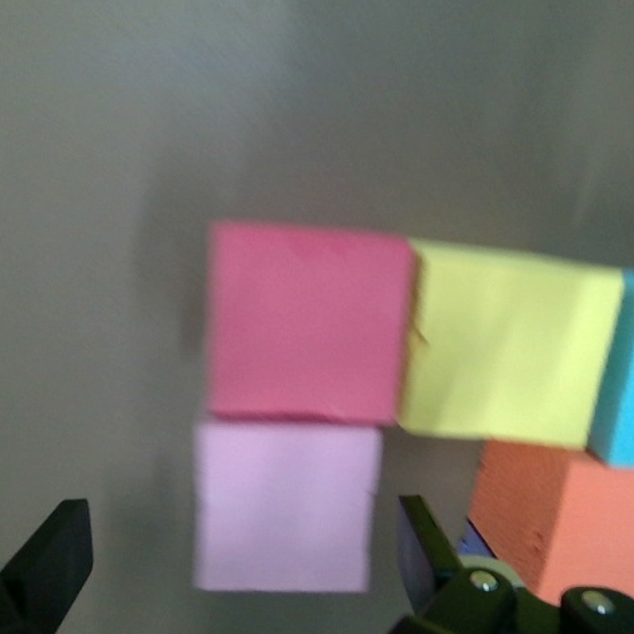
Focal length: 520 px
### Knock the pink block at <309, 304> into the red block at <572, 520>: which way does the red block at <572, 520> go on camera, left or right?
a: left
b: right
b

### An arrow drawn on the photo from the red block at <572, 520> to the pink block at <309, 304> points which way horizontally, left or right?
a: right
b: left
b

